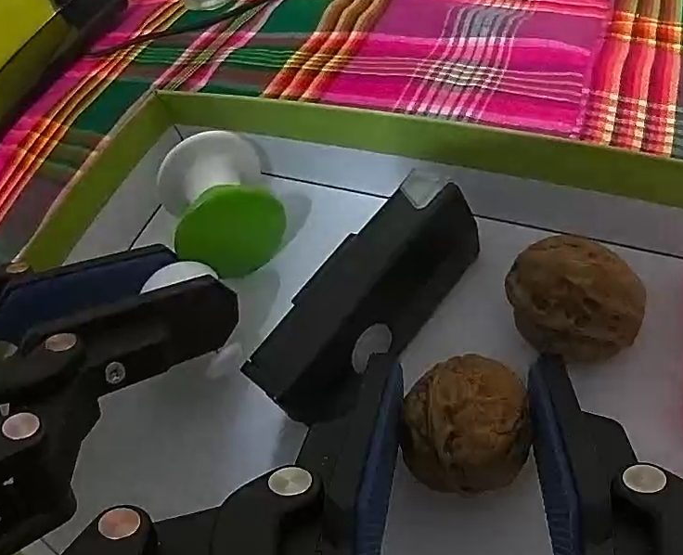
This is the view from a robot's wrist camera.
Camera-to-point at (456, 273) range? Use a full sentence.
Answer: The point at (456, 273) has a depth from the camera of 0.141 meters.
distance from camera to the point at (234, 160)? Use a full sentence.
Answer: From where the picture was taken, the point at (234, 160) is about 0.169 meters away.
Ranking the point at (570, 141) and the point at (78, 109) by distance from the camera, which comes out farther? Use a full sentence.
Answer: When the point at (570, 141) and the point at (78, 109) are compared by camera distance, the farther is the point at (78, 109).
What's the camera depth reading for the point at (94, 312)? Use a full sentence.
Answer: The point at (94, 312) has a depth from the camera of 0.117 meters.
